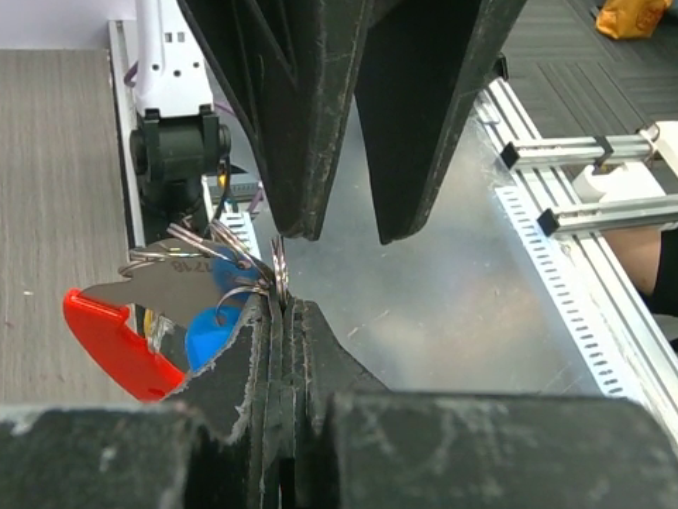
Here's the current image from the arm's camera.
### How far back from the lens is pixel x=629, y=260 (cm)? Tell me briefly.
The camera is separated from pixel x=629, y=260 by 88.5 cm.

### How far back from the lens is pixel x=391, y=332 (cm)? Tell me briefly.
The camera is separated from pixel x=391, y=332 by 59.3 cm.

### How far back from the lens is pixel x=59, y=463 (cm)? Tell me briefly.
The camera is separated from pixel x=59, y=463 by 3.1 cm.

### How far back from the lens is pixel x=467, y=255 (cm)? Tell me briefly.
The camera is separated from pixel x=467, y=255 by 67.8 cm.

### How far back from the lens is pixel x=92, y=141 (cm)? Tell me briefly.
The camera is separated from pixel x=92, y=141 by 62.1 cm.

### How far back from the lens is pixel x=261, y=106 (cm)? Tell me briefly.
The camera is separated from pixel x=261, y=106 by 13.9 cm.

